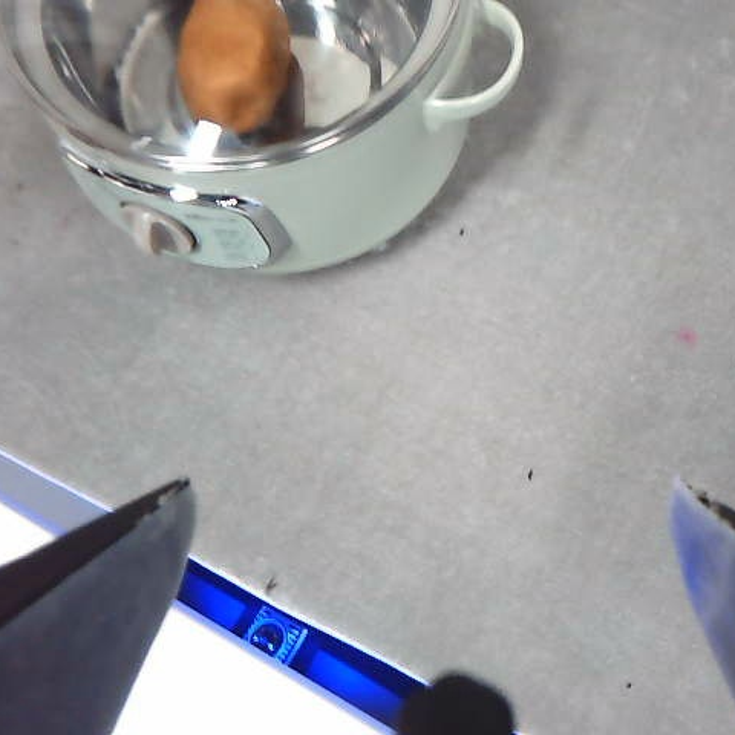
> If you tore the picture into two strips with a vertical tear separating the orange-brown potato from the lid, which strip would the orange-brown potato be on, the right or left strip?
right
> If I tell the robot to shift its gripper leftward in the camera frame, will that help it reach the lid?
yes
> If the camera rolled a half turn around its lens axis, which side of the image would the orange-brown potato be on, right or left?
right
